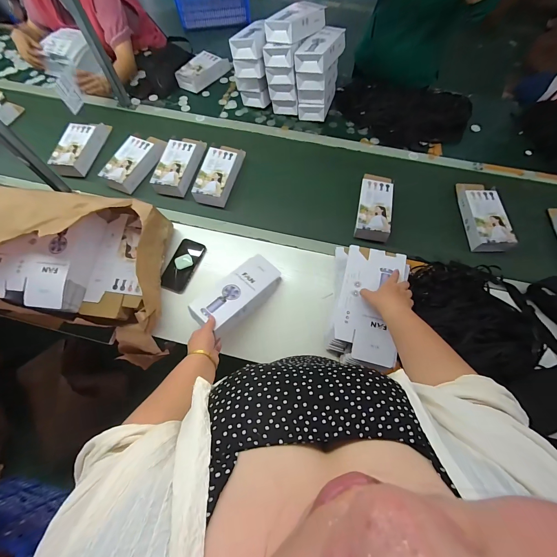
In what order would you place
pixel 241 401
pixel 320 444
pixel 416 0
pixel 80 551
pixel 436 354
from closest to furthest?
pixel 80 551
pixel 320 444
pixel 241 401
pixel 436 354
pixel 416 0

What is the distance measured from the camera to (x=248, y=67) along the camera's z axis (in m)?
0.86

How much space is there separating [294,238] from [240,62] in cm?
59.3

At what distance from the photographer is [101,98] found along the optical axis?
0.97 metres

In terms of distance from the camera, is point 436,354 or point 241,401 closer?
point 241,401

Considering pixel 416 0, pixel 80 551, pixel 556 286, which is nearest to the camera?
pixel 80 551

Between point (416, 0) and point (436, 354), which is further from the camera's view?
point (416, 0)

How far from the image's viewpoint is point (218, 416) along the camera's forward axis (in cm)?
29.8

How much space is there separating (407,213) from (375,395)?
64.9 centimetres

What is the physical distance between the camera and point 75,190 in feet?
2.88

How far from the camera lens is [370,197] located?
0.80m

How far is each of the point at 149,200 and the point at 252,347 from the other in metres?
0.58

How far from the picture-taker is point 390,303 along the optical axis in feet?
1.85

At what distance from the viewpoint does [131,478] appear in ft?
0.77

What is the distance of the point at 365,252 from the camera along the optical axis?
2.315ft

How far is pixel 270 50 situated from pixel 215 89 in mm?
316

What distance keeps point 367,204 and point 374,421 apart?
2.142ft

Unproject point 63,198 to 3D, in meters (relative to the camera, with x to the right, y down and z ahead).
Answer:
(-0.624, -0.232, 0.780)

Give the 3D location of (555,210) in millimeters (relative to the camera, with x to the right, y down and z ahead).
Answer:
(804, -197, 777)

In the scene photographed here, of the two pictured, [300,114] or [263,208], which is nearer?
[263,208]

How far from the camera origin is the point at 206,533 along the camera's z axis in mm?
188

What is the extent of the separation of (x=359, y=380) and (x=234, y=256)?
588mm

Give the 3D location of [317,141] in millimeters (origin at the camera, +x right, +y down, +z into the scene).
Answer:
(135, -474, 926)
